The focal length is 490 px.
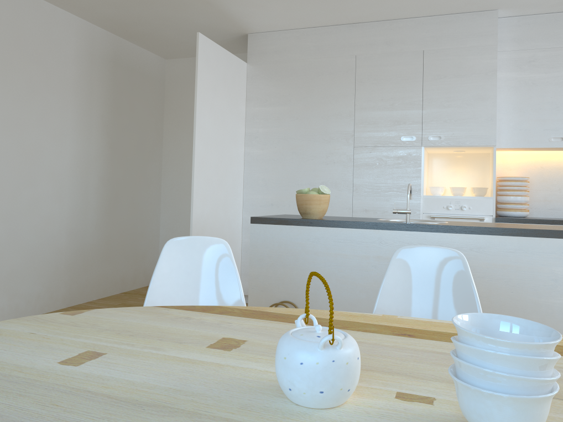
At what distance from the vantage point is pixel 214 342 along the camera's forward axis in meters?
1.16

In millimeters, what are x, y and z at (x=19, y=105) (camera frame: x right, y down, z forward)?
(-2134, -856, 3937)

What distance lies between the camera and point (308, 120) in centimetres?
461

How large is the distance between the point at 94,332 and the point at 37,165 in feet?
11.2

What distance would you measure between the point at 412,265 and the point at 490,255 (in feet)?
2.51

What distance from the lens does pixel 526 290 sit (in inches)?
93.7

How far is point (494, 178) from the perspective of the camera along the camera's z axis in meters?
4.09

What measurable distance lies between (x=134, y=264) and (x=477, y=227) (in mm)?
4018

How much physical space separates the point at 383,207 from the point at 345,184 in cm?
40

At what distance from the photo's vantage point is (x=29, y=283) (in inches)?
163

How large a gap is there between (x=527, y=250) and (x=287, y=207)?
259cm

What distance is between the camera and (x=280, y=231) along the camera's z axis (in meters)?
2.81

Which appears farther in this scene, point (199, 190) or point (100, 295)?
point (100, 295)

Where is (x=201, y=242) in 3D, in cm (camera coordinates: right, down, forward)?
(-33, 13, 201)

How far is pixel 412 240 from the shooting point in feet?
8.39

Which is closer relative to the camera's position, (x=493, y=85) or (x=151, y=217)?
(x=493, y=85)

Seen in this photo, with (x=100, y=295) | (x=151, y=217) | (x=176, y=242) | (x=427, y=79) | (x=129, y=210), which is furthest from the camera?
(x=151, y=217)

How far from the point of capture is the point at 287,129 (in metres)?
4.68

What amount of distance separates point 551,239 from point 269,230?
1443 millimetres

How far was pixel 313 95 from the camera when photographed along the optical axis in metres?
4.59

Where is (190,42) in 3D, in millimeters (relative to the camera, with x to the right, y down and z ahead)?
(-978, -1809, 5160)

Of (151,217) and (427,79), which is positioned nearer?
(427,79)

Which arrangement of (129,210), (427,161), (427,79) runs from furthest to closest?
(129,210) → (427,161) → (427,79)
